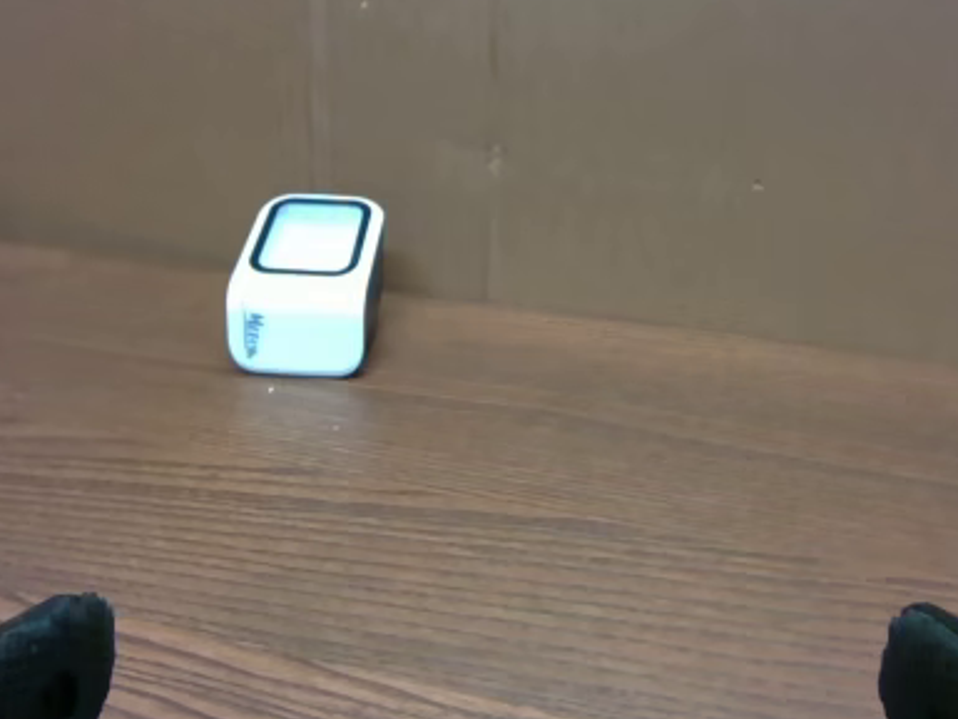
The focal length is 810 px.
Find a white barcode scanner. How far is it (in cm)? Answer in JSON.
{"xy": [304, 277], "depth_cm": 52.6}
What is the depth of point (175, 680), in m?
0.31
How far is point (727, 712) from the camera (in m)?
0.31
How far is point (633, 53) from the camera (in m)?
0.56
